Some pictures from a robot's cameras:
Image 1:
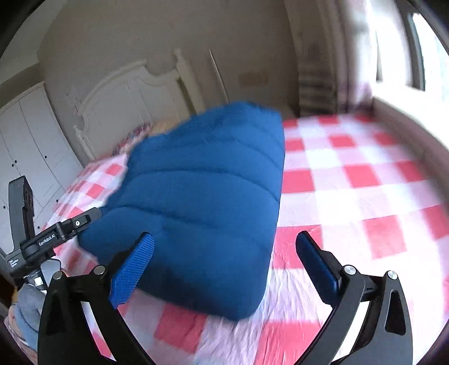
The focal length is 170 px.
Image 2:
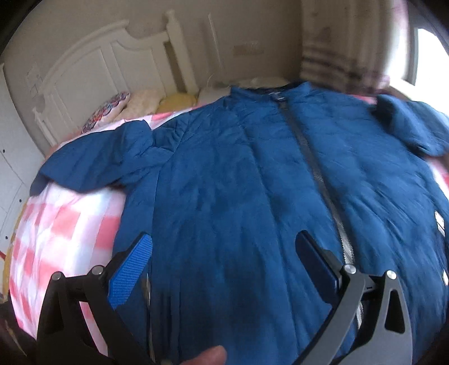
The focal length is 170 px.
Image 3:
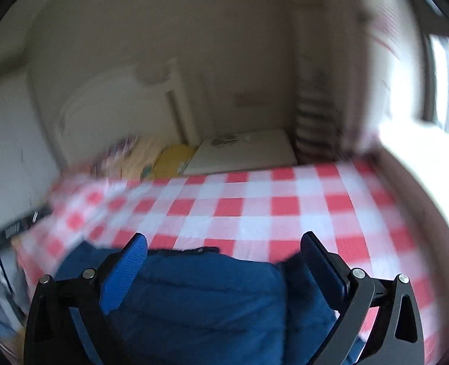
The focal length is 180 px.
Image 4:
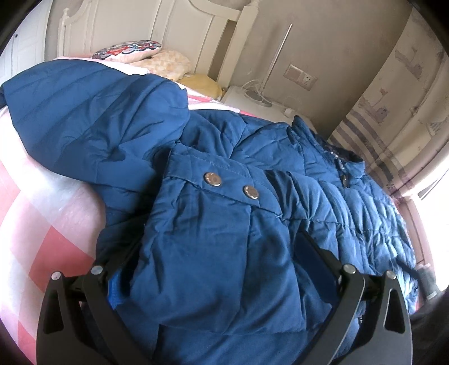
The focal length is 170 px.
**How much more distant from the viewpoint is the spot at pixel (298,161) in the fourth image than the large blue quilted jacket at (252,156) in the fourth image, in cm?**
Approximately 3.3 cm

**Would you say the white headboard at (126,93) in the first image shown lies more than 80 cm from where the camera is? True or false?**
True

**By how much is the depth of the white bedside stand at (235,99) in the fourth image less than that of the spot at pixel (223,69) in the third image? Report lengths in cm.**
19.1 cm

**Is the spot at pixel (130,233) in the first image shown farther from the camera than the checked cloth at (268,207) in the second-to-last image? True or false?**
False

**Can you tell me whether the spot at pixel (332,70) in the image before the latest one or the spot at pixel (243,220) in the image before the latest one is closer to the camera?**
The spot at pixel (243,220) in the image before the latest one

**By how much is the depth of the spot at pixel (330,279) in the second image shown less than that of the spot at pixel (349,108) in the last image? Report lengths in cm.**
72.4 cm

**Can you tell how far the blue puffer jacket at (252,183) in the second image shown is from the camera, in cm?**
Approximately 20.7 cm

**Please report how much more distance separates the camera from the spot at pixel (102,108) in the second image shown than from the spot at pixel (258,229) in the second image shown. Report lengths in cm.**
Approximately 53.2 cm

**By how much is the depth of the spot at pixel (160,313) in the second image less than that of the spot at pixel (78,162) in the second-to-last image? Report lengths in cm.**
128.2 cm

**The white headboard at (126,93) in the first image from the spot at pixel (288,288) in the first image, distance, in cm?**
Approximately 147.0 cm

